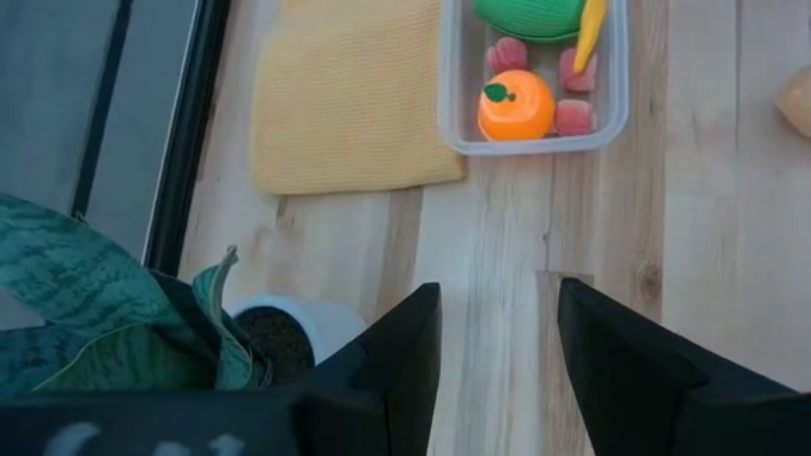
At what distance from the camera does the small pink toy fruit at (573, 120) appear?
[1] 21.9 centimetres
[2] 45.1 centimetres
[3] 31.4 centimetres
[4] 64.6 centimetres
3
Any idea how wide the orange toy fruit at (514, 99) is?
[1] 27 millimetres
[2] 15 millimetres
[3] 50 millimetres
3
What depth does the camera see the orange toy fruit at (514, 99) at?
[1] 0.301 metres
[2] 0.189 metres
1
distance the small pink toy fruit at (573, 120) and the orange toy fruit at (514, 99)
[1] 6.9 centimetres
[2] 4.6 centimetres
2
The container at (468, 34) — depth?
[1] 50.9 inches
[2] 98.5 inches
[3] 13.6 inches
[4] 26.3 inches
3
